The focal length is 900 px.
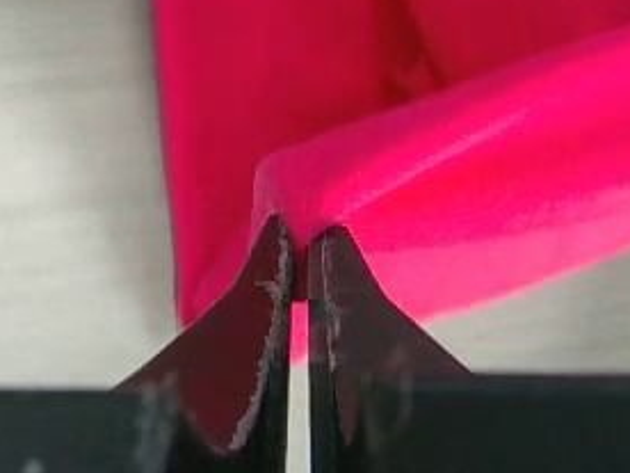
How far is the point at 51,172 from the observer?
26.8 centimetres

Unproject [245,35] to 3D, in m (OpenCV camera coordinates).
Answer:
(-0.021, -0.060, 0.263)

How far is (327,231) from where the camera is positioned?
135 millimetres

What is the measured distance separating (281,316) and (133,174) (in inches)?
7.41

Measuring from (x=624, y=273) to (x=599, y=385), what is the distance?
1.287 feet

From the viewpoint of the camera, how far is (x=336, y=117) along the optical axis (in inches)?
11.25

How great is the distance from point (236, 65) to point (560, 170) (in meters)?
0.118

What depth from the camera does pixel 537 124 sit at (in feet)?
0.571

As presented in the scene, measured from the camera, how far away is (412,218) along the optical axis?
0.545ft

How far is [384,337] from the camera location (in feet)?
0.308

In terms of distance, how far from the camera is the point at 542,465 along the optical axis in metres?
0.033

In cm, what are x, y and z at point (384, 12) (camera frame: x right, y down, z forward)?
(2.2, -7.1, 27.8)

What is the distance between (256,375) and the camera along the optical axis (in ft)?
0.273

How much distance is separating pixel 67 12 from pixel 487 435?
235 mm

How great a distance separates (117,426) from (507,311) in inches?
14.28

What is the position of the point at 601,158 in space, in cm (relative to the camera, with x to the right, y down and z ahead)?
(6.0, -1.6, 18.7)

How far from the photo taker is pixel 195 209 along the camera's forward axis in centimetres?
28.5
